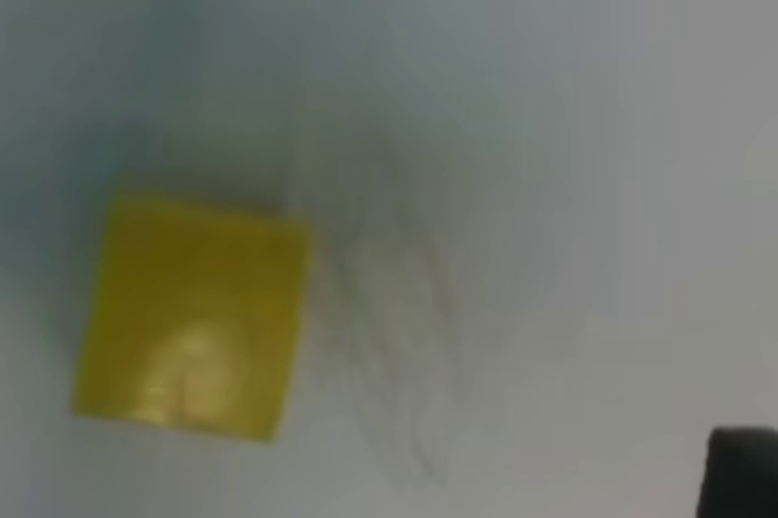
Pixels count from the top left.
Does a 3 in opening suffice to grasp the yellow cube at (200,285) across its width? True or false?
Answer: True.
